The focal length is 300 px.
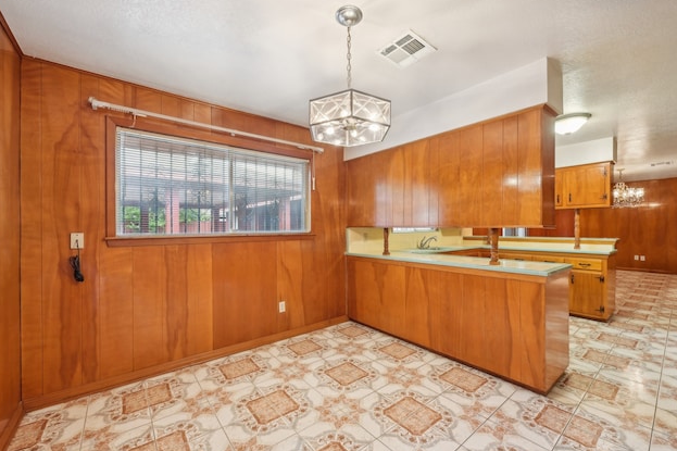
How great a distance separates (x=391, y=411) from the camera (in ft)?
6.97

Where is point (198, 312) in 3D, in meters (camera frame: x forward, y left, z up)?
(2.94, 1.36, -0.84)

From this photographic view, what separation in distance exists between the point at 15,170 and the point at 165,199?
0.96m

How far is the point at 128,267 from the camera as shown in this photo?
2.58 meters

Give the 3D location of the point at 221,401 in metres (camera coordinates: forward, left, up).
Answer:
(2.28, 0.88, -1.33)

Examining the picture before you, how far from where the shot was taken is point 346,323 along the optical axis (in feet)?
13.3

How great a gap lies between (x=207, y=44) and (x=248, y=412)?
102 inches

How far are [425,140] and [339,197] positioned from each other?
1.37m

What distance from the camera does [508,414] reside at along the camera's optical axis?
207 cm

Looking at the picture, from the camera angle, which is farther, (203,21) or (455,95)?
(455,95)

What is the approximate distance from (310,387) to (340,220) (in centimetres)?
214

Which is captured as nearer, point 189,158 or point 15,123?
point 15,123

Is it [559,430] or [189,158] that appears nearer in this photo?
[559,430]

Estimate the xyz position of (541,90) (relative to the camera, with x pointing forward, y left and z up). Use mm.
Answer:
(2286, -1545, 1025)

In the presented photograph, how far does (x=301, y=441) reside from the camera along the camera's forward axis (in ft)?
6.06

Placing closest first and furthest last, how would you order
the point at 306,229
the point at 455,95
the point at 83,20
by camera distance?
the point at 83,20
the point at 455,95
the point at 306,229

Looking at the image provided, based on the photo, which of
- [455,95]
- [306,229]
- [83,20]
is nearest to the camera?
[83,20]

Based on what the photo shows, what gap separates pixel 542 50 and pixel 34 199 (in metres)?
3.86

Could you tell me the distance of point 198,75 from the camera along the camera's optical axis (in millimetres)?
2505

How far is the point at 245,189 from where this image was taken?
10.8 ft

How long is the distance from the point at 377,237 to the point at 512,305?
2.12 metres

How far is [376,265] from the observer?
3704 mm

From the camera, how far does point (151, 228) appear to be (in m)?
2.73
